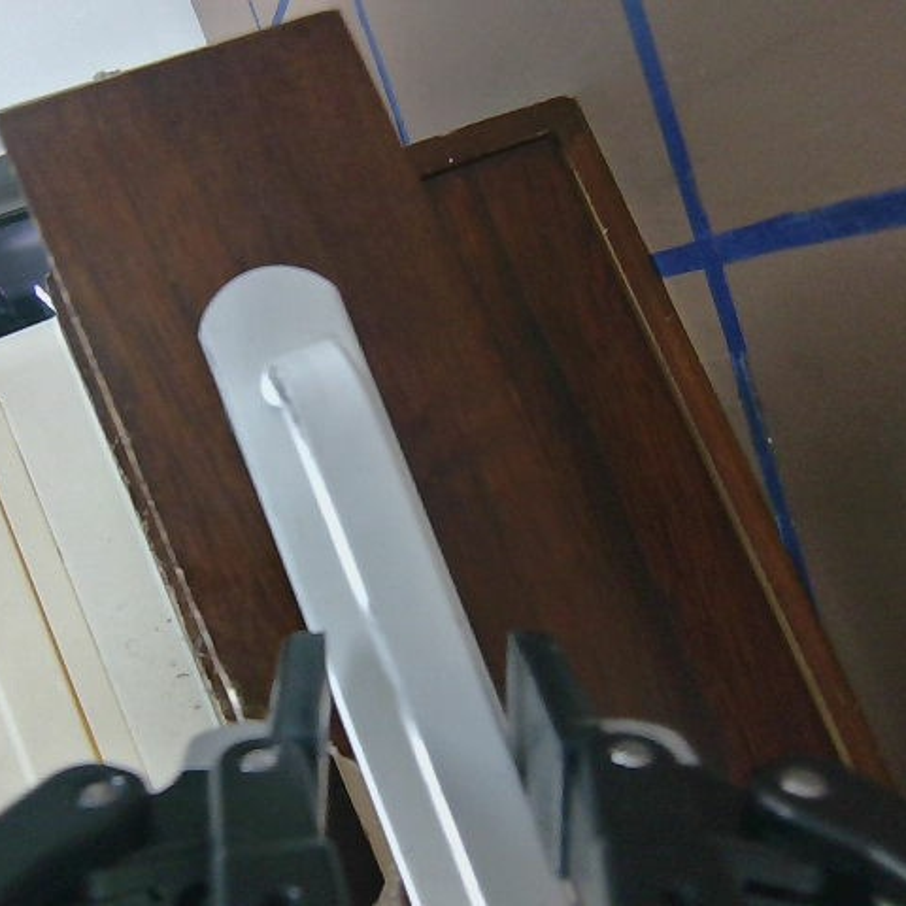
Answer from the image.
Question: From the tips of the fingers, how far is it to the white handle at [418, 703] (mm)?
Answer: About 8 mm

